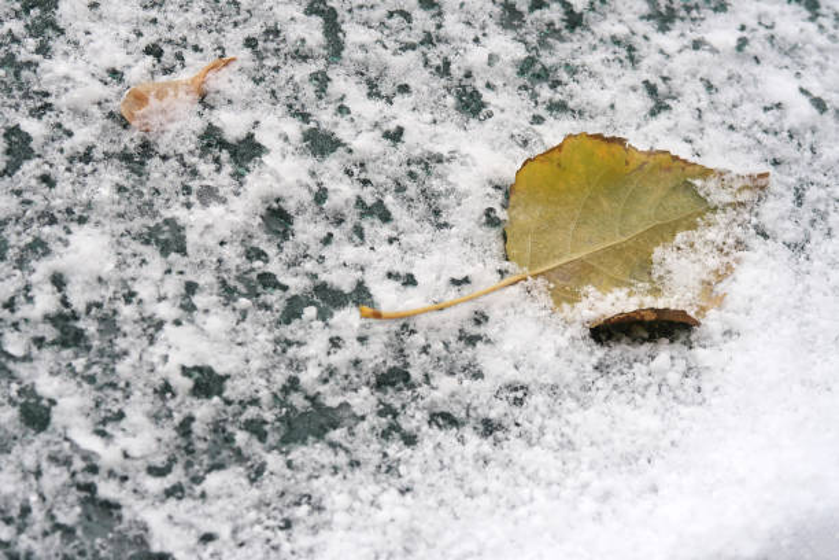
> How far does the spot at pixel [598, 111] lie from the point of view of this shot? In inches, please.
9.9 in
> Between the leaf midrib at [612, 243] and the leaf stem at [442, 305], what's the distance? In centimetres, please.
4.3 cm
